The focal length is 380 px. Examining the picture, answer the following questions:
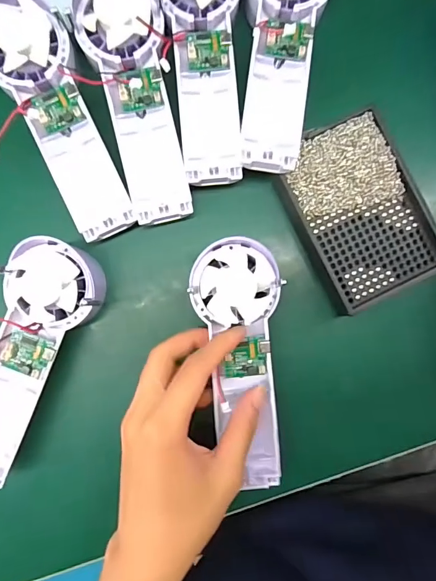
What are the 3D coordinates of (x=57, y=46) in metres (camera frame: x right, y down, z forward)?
(-0.115, -0.174, 0.268)

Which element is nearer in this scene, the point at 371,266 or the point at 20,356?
the point at 20,356

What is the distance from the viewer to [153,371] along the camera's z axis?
0.26 meters

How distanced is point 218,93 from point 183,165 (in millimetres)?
61

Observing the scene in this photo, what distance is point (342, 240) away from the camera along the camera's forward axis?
0.965 feet

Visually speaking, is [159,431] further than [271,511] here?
No

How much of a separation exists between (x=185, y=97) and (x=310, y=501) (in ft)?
1.28

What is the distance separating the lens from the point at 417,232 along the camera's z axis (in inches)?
11.68

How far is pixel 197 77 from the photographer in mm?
282

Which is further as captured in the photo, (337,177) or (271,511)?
(271,511)

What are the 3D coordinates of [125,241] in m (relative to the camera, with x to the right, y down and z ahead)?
(-0.076, -0.040, 0.310)

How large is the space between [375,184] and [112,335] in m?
0.23

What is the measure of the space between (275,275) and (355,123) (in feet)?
0.43

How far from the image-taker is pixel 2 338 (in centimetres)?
26.7

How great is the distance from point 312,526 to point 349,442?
9.7cm

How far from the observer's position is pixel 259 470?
28.2cm

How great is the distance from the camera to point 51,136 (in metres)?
0.27

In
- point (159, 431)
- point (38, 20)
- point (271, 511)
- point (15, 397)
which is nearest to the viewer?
point (159, 431)

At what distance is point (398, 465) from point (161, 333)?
1.004ft

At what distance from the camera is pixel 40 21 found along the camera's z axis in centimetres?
25.7

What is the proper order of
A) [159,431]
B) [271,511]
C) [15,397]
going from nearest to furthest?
[159,431], [15,397], [271,511]

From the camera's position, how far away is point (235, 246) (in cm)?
27.4

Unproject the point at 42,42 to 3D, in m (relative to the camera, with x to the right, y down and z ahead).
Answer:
(-0.121, -0.172, 0.260)
